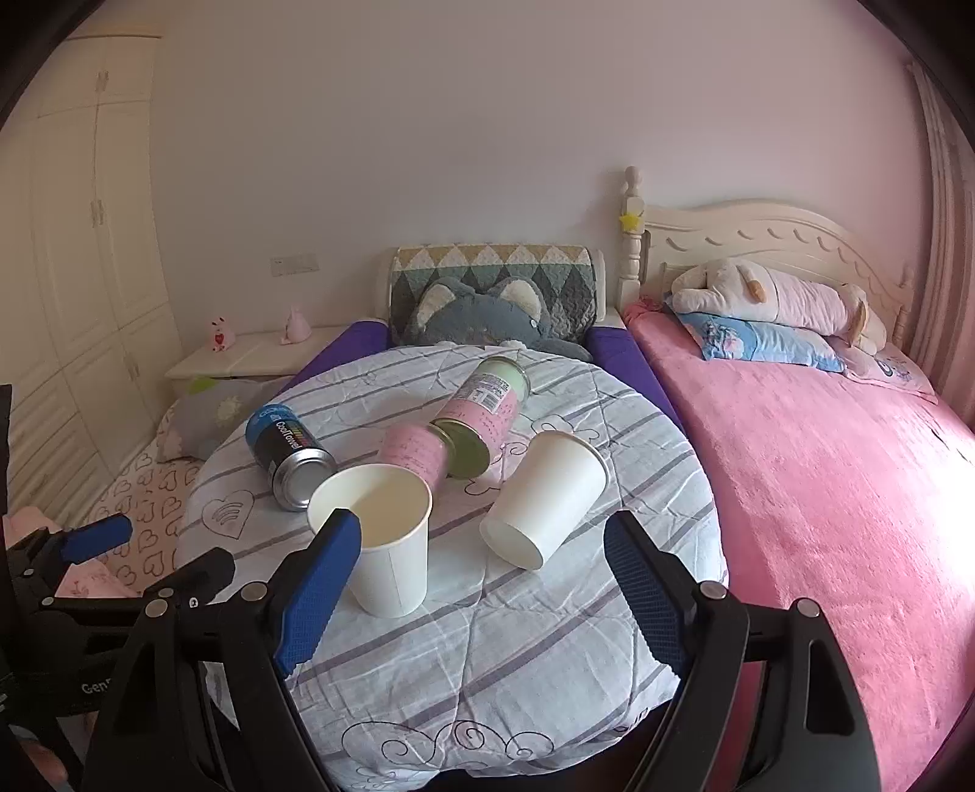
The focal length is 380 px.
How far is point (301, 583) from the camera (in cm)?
7.5
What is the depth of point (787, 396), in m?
0.727
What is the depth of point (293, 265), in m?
1.367
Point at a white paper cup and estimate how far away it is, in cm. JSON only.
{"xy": [560, 477], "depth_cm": 25.8}
